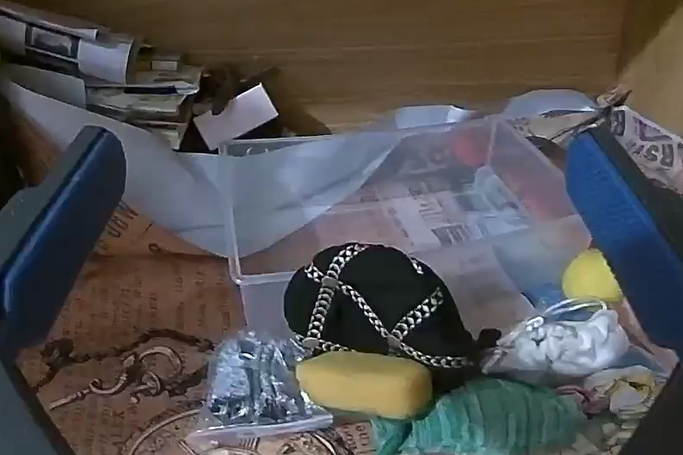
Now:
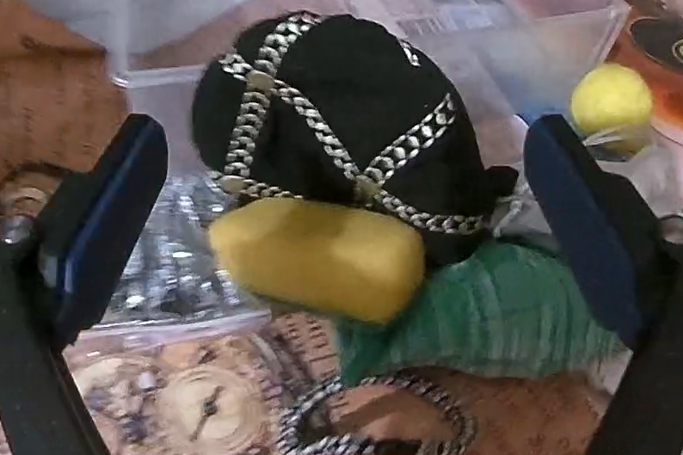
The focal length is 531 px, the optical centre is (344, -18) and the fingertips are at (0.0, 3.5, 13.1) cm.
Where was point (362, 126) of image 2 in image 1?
[390, 306]
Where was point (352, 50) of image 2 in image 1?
[383, 265]
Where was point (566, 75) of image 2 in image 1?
[561, 259]
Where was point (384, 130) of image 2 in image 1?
[402, 308]
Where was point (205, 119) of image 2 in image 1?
[292, 304]
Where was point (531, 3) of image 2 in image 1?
[537, 207]
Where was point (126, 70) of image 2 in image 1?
[240, 275]
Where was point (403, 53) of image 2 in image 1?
[412, 266]
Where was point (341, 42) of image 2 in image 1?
[377, 261]
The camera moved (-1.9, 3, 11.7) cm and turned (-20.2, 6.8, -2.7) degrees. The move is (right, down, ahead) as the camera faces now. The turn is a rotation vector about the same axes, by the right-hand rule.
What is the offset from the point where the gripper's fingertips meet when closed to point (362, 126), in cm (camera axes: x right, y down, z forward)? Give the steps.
Same point in image 1: (390, 306)
Lens distortion: too large to triangulate
Depth by eye ≈ 14.7 cm
Right of the camera = (x - centre x) · depth / focal length = (362 - 344) · 14.7 / 531 = 0.5 cm
Down from the camera = (y - centre y) · depth / focal length = (126 - (-18)) · 14.7 / 531 = 4.0 cm
From the fingertips = (right, down, depth) - fingertips = (0.5, 4.0, 14.7) - (0.0, 3.5, 13.1) = (0.5, 0.5, 1.6) cm
Between the fingers? maybe
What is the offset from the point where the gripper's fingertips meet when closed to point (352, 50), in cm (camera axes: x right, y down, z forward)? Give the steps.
Same point in image 1: (383, 265)
Lens distortion: large, but it has little effect on this depth
Without the rotation = (383, 265) rotated by (20.2, -6.8, 2.7) degrees = (311, 55)
Disparity in x = 311 - 352 = -41 px
Pixels from centre = 311 - 344 = -33 px
Depth = (focal length · move right - pixels from centre · move ahead) / disparity = (531 · (-1.9) - (-33) · 11.7) / (-41) = (-1008.9 - (-386.1)) / (-41) = -622.8 / (-41) = 15.2 cm
Right of the camera = (x - centre x) · depth / focal length = (352 - 344) · 15.2 / 531 = 0.2 cm
Down from the camera = (y - centre y) · depth / focal length = (50 - (-18)) · 15.2 / 531 = 1.9 cm
From the fingertips = (right, down, depth) - fingertips = (0.2, 1.9, 15.2) - (0.0, 3.5, 13.1) = (0.2, -1.6, 2.1) cm
Between the fingers? no
